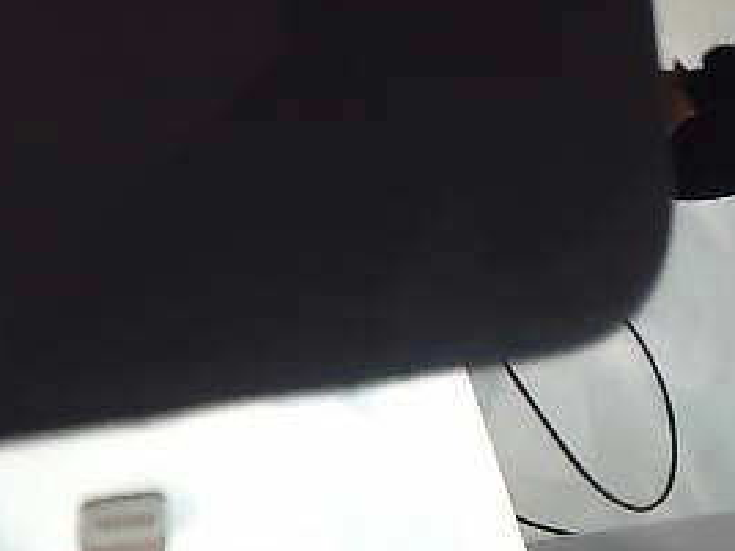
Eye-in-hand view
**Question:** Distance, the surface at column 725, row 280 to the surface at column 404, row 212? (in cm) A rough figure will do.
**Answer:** About 223 cm.

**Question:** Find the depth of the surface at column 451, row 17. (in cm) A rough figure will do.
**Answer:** About 9 cm.

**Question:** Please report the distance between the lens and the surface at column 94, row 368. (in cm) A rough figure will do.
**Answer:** About 8 cm.

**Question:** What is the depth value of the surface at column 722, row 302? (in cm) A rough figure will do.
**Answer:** About 221 cm.

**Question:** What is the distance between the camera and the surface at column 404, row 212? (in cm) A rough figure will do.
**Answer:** About 9 cm.

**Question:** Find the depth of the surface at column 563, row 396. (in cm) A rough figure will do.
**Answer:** About 172 cm.

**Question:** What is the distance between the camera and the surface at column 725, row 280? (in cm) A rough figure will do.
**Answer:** About 223 cm.

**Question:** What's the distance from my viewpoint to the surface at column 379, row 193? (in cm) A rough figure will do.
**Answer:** About 9 cm.

